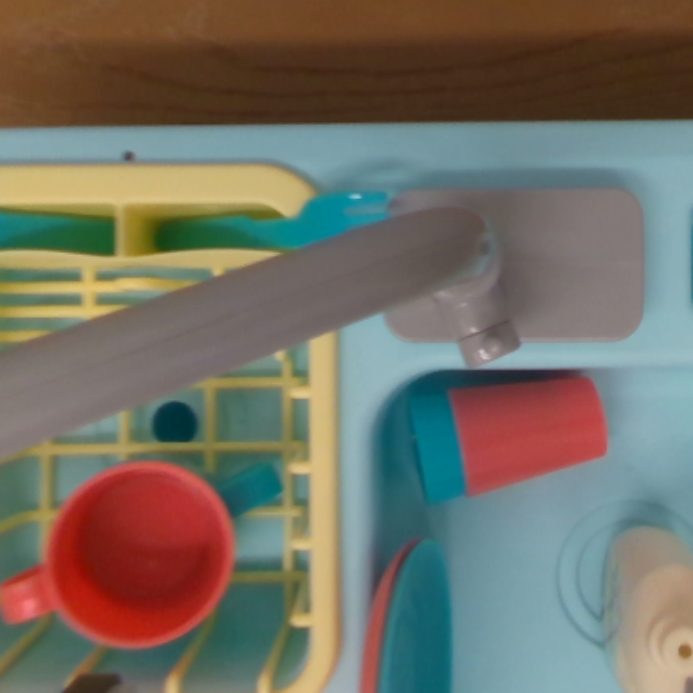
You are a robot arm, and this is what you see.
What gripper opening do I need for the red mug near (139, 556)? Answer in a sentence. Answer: It measures about 2.3 inches.
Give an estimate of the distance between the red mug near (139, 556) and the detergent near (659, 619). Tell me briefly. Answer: About 7.1 inches.
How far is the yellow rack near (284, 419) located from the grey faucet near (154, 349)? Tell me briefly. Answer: Close to 9.3 inches.
